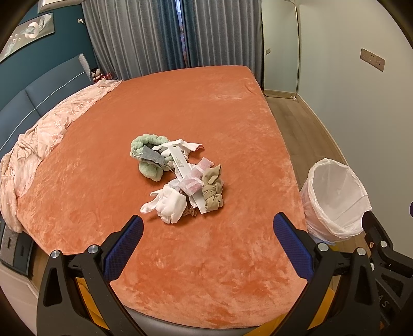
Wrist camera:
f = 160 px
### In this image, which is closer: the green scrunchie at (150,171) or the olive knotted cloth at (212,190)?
the olive knotted cloth

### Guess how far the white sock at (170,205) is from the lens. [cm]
~34.2 centimetres

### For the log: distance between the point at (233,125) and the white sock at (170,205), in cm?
~41.4 centimetres

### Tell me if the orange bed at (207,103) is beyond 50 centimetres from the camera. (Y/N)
Y

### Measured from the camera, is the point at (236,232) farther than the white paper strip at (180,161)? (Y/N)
N

